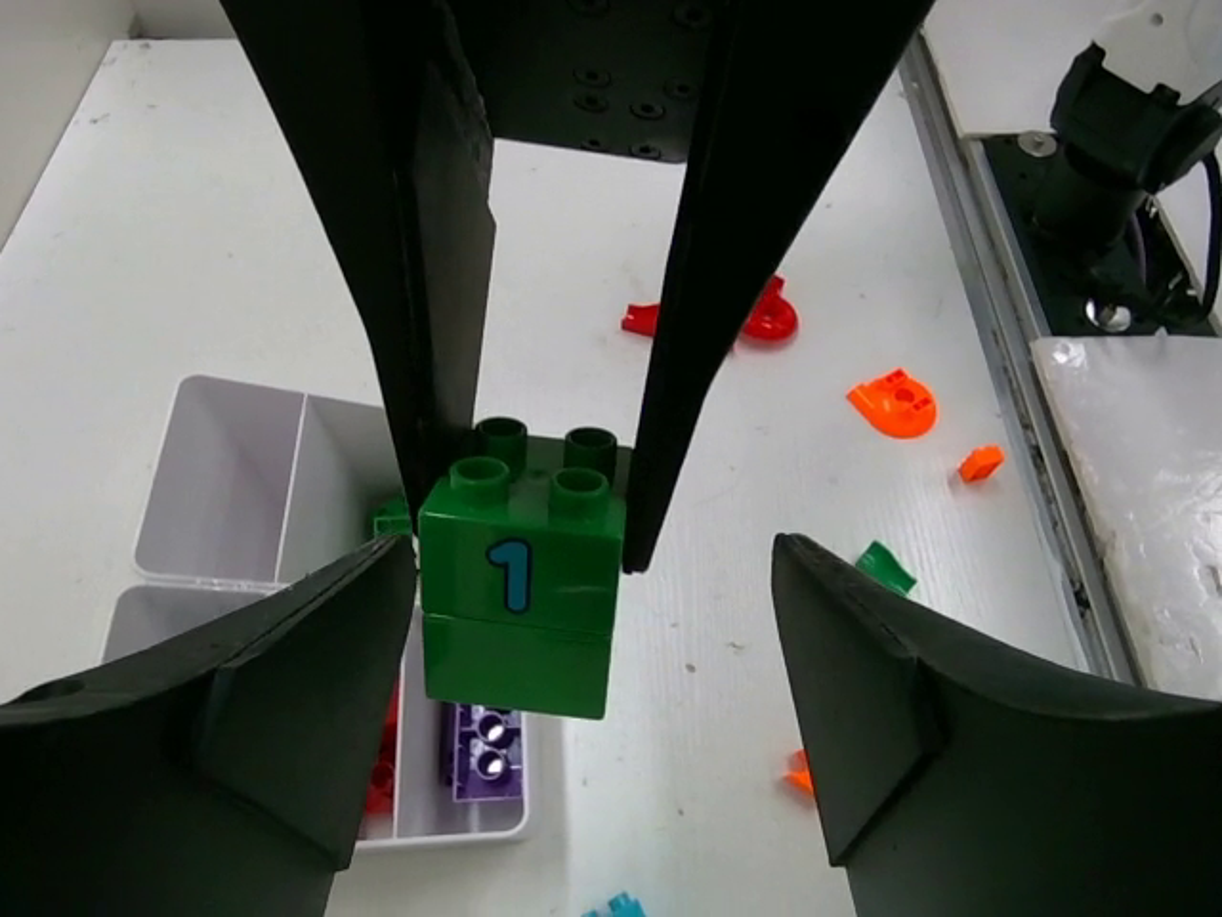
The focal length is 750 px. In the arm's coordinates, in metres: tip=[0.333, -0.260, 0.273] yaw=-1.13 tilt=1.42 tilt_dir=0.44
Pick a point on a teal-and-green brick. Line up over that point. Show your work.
Teal-and-green brick: at (524, 520)
Where the gripper would land: (587, 550)
Error right in the image ≈ -0.006 m
Error up in the image ≈ -0.011 m (measured in the arm's xy plane; from this camera angle, the point appears above the landing spot)
Image right, in the arm's axes = (cos(yaw), sin(yaw)) = (cos(-1.13), sin(-1.13)) = (0.427, -0.904)
Image up, in the arm's axes = (-sin(yaw), cos(yaw)) = (0.904, 0.427)
Move = error right × image right + error up × image up = -0.006 × (0.427, -0.904) + (-0.011) × (0.904, 0.427) = (-0.013, 0.001) m
New position = tip + move = (0.333, -0.260) + (-0.013, 0.001) = (0.320, -0.259) m
Length of the move = √((-0.013)² + 0.001²) = 0.013 m
Lined up already (within 0.02 m)? 0.013 < 0.02, so yes
